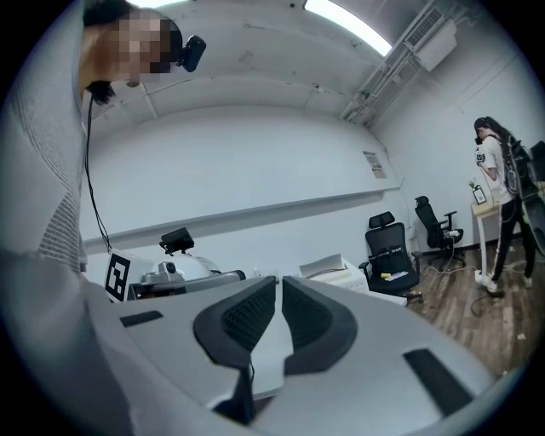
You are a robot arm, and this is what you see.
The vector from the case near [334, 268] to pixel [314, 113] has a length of 263 cm.
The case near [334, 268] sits 43 cm from the camera.
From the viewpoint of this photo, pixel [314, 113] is 196 cm away.
